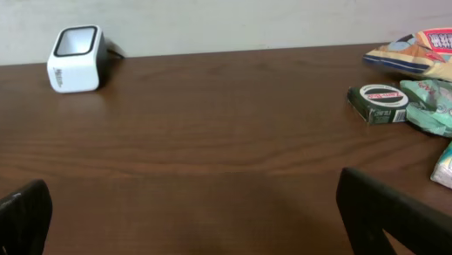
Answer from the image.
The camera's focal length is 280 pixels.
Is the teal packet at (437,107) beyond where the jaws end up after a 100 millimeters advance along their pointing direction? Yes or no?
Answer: Yes.
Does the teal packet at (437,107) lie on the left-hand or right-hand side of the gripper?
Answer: Right, that's it.
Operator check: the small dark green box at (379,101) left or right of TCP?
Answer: Right, that's it.
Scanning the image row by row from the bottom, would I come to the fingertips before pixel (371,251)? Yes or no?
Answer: No.
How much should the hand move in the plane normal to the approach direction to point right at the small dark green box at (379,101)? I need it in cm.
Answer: Move the gripper 25.5 centimeters to the right and 9.0 centimeters down.
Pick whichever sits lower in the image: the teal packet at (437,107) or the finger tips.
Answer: The finger tips are lower in the image.
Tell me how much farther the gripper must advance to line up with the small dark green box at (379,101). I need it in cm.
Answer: Still 26.6 centimeters.
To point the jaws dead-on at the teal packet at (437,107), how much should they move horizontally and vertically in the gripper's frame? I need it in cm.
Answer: Aligning the claw with the teal packet at (437,107) in gripper coordinates takes 30.3 centimeters to the right and 8.2 centimeters down.
